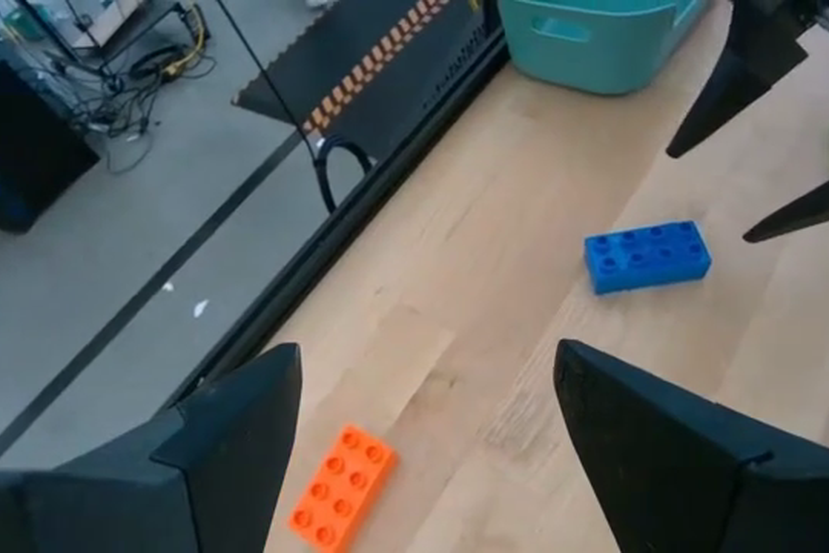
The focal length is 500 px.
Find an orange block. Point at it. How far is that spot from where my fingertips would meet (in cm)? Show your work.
Where the fingertips would meet: pixel (432, 368), depth ≈ 11.0 cm
Orange block: pixel (341, 487), depth ≈ 26.8 cm
Forward = object depth - fingertip depth = 26.8 - 11.0 = 15.8 cm
Right of the fingertips ≈ -3.4 cm
Down from the fingertips ≈ 9.2 cm
Straight-line distance = sqrt(forward^2 + right^2 + down^2) = sqrt(15.8^2 + (-3.4)^2 + 9.2^2) = 18.6 cm
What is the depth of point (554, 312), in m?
0.310
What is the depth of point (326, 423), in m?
0.310
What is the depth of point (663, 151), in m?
0.353
